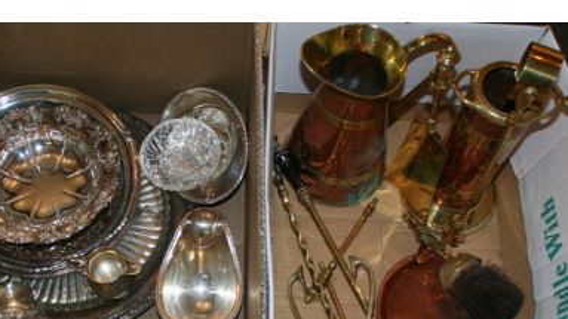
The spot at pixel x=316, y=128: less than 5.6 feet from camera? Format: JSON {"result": true}
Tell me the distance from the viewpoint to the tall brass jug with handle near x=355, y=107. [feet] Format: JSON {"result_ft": 4.0}
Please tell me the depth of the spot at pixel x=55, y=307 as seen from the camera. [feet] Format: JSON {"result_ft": 4.3}
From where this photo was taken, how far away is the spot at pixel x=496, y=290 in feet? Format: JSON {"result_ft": 4.0}
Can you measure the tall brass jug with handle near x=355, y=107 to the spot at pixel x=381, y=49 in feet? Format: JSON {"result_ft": 0.3}
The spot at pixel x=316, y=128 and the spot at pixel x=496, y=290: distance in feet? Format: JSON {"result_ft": 0.9}
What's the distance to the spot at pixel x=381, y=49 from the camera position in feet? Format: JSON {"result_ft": 4.1}
